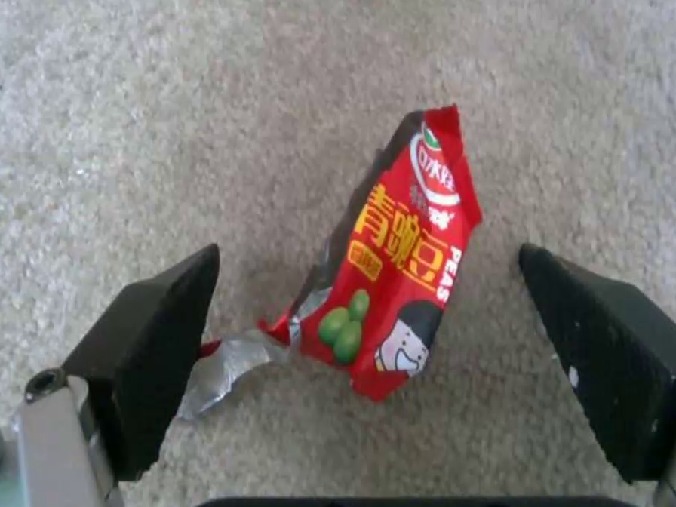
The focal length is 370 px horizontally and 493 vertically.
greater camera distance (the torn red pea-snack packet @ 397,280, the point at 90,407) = torn red pea-snack packet @ 397,280
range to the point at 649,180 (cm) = 12.7
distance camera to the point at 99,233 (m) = 0.138
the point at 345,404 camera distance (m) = 0.117
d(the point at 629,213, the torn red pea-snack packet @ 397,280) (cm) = 8.7
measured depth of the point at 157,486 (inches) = 4.5
